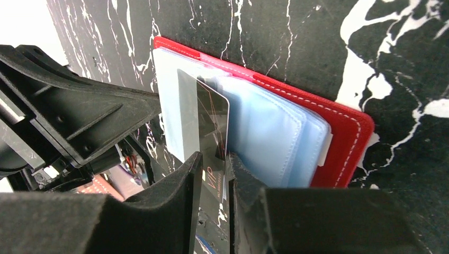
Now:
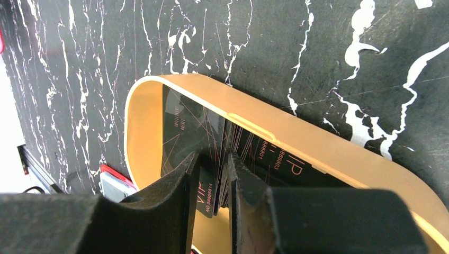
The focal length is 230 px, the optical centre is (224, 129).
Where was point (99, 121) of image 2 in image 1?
out of view
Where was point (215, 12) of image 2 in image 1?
out of view
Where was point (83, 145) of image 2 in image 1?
[124, 21]
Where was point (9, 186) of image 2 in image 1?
hidden
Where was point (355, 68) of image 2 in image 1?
out of view
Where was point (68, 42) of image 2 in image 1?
out of view
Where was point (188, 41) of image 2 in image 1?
out of view
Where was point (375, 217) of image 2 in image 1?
on the gripper
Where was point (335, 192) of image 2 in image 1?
on the gripper
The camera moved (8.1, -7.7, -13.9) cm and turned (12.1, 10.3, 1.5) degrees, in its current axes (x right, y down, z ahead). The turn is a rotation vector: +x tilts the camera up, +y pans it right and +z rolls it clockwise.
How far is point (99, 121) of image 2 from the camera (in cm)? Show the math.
Match in image 1: out of view, so can't triangulate
Depth ≈ 29.0 cm
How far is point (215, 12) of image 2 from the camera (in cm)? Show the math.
Match in image 1: out of view, so can't triangulate
Depth ≈ 14.6 cm
